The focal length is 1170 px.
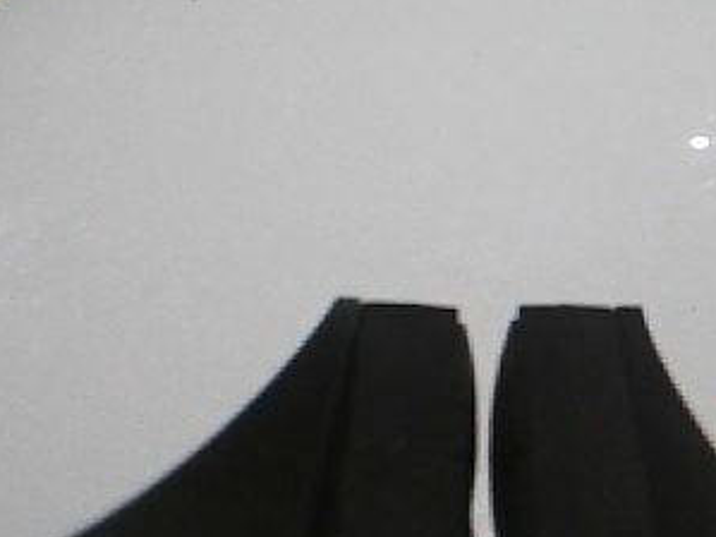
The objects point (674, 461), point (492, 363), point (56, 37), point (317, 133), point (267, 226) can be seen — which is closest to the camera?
point (674, 461)

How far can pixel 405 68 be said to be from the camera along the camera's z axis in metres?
0.658

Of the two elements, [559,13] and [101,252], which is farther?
[559,13]

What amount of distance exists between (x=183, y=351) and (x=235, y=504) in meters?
0.439

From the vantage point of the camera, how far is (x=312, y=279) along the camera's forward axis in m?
0.538

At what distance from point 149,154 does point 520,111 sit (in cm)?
19.7

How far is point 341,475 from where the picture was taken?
0.091 m

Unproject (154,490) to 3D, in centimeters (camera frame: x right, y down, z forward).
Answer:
(-1.4, 1.5, 8.7)

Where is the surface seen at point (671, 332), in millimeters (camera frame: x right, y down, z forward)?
(127, 26, 476)

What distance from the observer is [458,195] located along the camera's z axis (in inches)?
22.23

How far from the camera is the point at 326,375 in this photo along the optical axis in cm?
10.3

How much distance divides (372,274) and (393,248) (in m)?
0.019

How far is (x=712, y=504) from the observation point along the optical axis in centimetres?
8.6

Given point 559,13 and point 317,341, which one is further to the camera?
point 559,13

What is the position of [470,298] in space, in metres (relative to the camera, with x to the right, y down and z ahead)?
(0.049, 0.013, 0.511)

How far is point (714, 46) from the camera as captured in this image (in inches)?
24.53

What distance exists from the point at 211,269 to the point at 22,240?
105 mm

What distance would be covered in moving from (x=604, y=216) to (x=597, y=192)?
0.060 feet

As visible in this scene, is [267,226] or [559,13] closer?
[267,226]

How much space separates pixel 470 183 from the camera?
569 millimetres

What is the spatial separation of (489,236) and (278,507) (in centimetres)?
46.0

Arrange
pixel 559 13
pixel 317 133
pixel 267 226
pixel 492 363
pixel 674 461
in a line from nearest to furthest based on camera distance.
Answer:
pixel 674 461, pixel 492 363, pixel 267 226, pixel 317 133, pixel 559 13

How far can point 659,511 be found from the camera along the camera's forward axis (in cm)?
8.5
